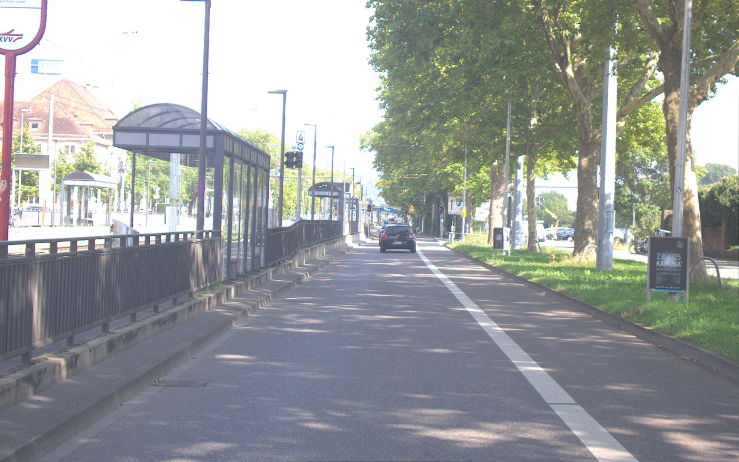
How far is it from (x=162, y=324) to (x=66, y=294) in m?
4.03

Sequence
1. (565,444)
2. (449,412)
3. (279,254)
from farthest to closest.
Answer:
(279,254)
(449,412)
(565,444)

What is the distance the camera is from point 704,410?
35.3 ft

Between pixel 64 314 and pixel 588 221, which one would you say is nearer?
pixel 64 314

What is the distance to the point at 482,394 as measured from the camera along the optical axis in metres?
11.7

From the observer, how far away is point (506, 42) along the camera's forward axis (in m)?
40.0

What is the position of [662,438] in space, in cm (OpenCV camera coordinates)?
(212, 151, 944)

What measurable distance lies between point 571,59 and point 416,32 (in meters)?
15.0

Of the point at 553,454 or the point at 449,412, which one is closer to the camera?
the point at 553,454

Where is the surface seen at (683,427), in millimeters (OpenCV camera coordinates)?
(2402, 1517, 10009)

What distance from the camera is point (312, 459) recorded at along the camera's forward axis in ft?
28.0

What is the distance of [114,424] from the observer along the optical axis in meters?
9.99

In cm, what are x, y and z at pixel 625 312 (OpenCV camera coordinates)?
(396, 131, 2023)

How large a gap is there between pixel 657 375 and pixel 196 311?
6.35 m

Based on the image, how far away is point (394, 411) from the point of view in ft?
35.1

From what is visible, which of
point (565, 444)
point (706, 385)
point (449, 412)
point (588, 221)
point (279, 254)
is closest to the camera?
point (565, 444)

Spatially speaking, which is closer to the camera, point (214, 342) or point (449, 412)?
point (449, 412)

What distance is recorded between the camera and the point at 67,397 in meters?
10.2

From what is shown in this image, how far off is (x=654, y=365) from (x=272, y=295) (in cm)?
1129

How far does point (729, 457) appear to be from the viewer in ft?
28.2

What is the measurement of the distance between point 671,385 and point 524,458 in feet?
14.2

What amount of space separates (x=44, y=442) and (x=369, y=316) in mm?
13042

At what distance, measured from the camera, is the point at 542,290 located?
29.4 meters
